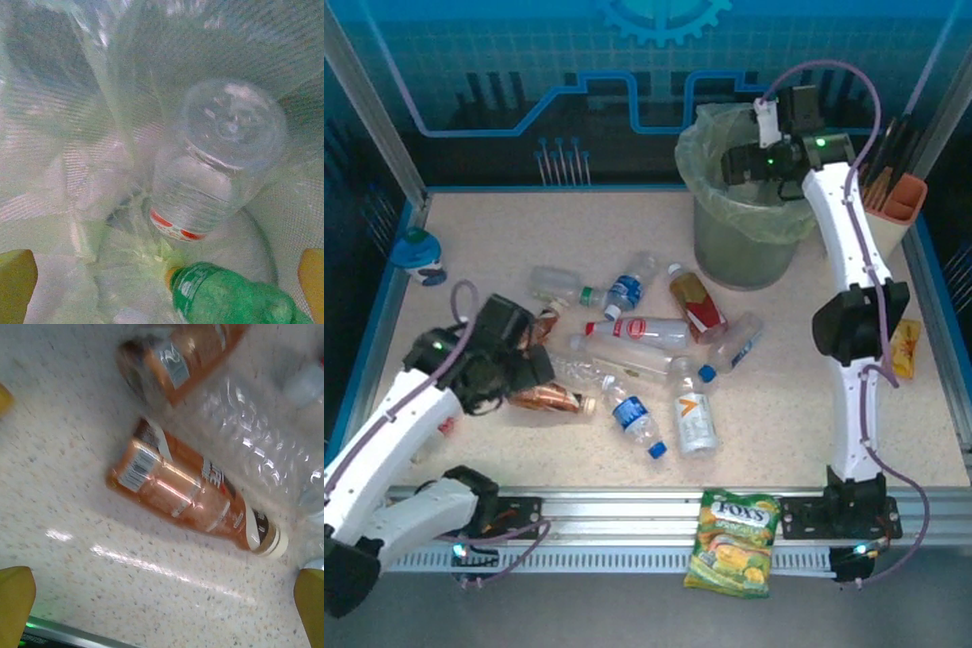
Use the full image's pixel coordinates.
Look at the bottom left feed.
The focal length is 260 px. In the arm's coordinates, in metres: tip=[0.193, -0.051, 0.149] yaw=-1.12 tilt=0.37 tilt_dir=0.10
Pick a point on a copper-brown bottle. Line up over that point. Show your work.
Copper-brown bottle: pixel (193, 493)
Where the gripper would land: (143, 504)
Error right in the image ≈ 0.032 m
Error up in the image ≈ 0.018 m
Image right, in the arm's axes = (cos(yaw), sin(yaw)) = (cos(-1.12), sin(-1.12)) = (0.436, -0.900)
Image up, in the arm's axes = (-sin(yaw), cos(yaw)) = (0.900, 0.436)
Move = error right × image right + error up × image up = 0.032 × (0.436, -0.900) + 0.018 × (0.900, 0.436) = (0.030, -0.021) m
Target = tip + move = (0.193, -0.051) + (0.030, -0.021) = (0.223, -0.072) m
Length of the move = √(0.030² + (-0.021)²) = 0.037 m
Lined up before the move (within 0.02 m)? 0.037 ≥ 0.02, so no
